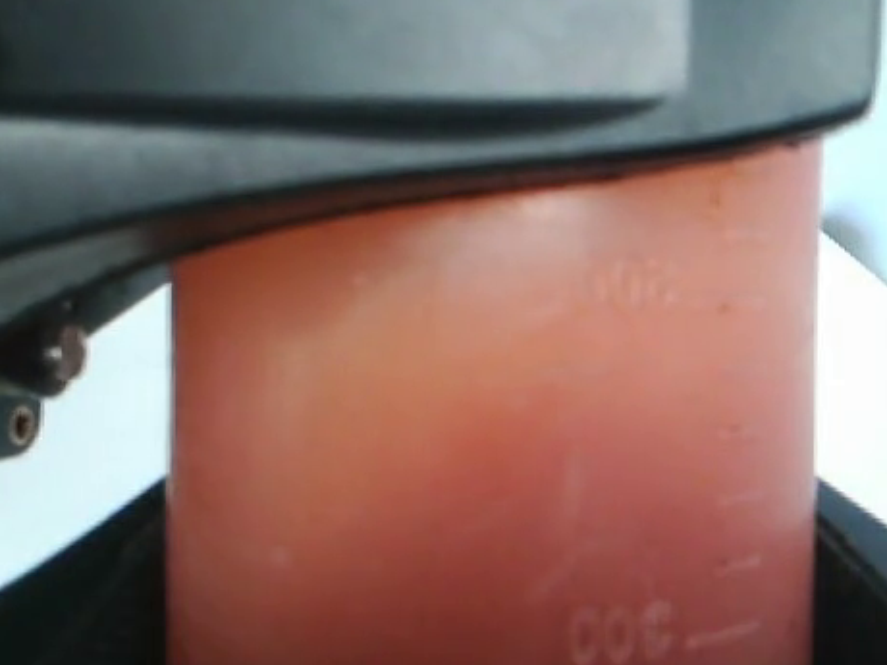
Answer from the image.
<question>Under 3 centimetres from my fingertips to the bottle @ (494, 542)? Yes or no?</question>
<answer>No.</answer>
